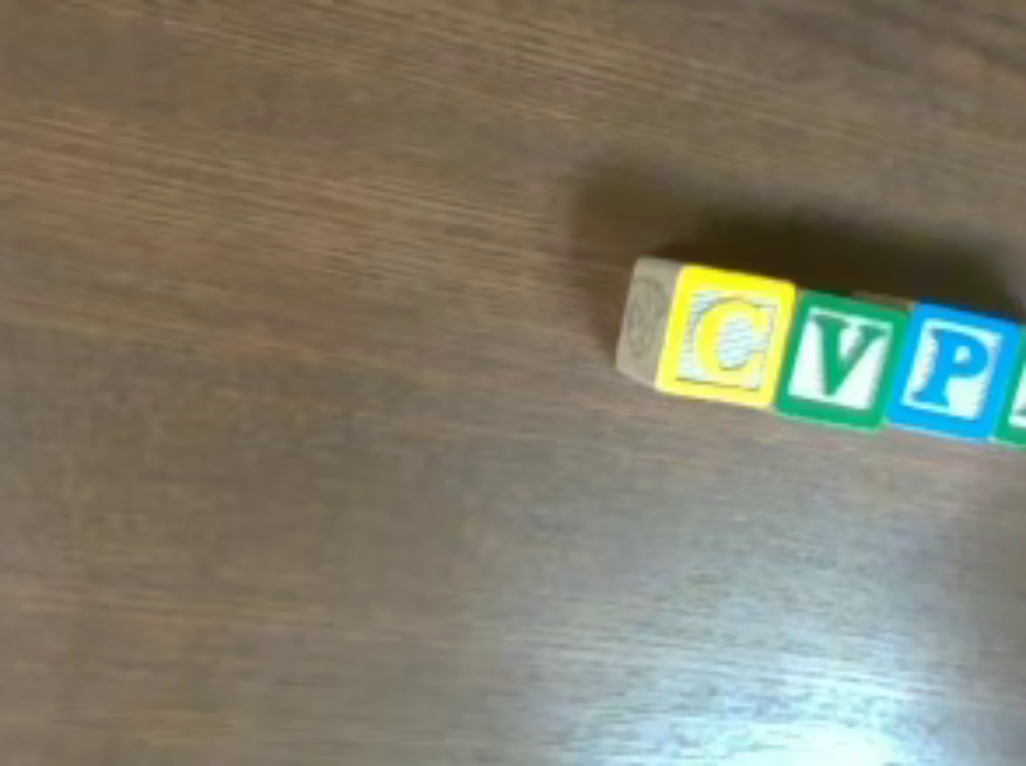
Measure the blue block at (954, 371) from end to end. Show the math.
Actual size ≈ 3.0 cm
Edges: (940, 436), (967, 313)
Size in pixels = sqrt((967 - 940)^2 + (436 - 313)^2) = 126 px
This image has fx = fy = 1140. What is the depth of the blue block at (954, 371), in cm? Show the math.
Depth = focal length * actual size / size in pixels = 1140 * 3.0 / 126 = 27.1 cm
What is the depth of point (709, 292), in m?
0.26
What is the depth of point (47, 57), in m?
0.25
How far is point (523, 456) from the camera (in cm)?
29.2
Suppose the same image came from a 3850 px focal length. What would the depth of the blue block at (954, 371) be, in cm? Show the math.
Depth = focal length * actual size / size in pixels = 3850 * 3.0 / 126 = 91.7 cm
